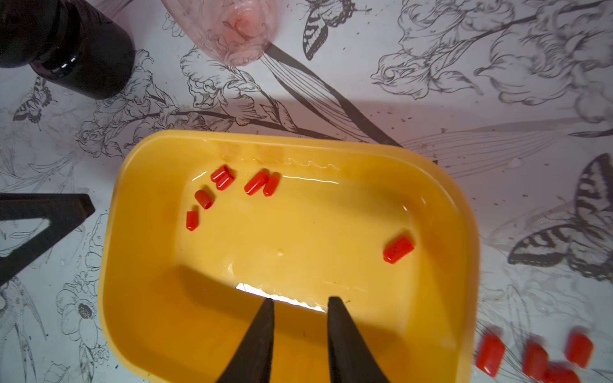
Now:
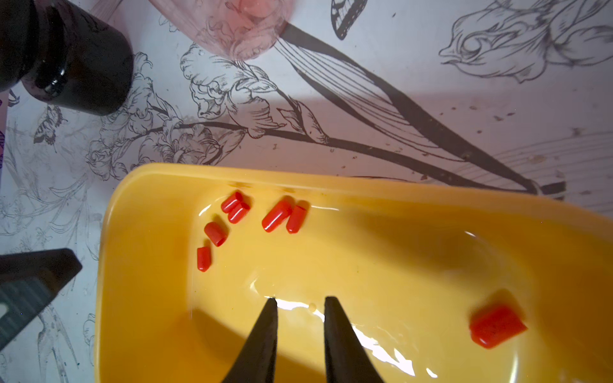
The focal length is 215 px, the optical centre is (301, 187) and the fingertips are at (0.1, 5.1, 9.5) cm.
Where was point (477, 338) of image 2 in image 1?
[386, 258]
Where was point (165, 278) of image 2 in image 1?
[158, 234]
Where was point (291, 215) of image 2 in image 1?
[267, 182]
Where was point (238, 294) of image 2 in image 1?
[219, 248]
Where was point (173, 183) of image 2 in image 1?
[179, 150]
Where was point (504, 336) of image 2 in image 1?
[401, 254]
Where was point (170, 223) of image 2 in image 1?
[167, 188]
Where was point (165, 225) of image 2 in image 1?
[163, 188]
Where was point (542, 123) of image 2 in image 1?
[426, 124]
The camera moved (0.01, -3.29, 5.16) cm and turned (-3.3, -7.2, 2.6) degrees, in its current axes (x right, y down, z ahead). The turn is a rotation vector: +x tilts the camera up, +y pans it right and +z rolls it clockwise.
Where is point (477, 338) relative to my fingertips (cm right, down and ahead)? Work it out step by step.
In image 1: (386, 258)
Lens distortion: small
Corrected for the turn = (386, 258) rotated by (3.3, 7.2, -2.6) degrees = (420, 244)
Shift in y = 244 - 338 = -94 px
Pixels from centre = 244 - 187 = 57 px
Depth = (focal length * move down - pixels from centre * move ahead) / shift = (215 * (-3.29) - 57 * 5.16) / (-94) = (-707.35 - 294.12) / (-94) = -1001.47 / (-94) = 10.7 cm
Right of the camera ~ 8.8 cm
Down from the camera ~ 7.1 cm
Offset = (right, down, depth) - fingertips = (8.8, 7.1, 10.7) - (0.1, 5.1, 9.5) = (8.7, 2.0, 1.2) cm
Would the fingertips close on that exact spot? no
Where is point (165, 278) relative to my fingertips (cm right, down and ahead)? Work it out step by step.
In image 1: (158, 234)
Lens distortion: small
Corrected for the turn = (158, 234) rotated by (3.3, 7.2, -2.6) degrees = (197, 224)
Shift in y = 224 - 278 = -54 px
Pixels from centre = 224 - 187 = 37 px
Depth = (focal length * move down - pixels from centre * move ahead) / shift = (215 * (-3.29) - 37 * 5.16) / (-54) = (-707.35 - 190.92) / (-54) = -898.27 / (-54) = 16.6 cm
Right of the camera ~ -10.5 cm
Down from the camera ~ 6.6 cm
Offset = (right, down, depth) - fingertips = (-10.5, 6.6, 16.6) - (0.1, 5.1, 9.5) = (-10.6, 1.5, 7.1) cm
Would the fingertips close on that exact spot? no
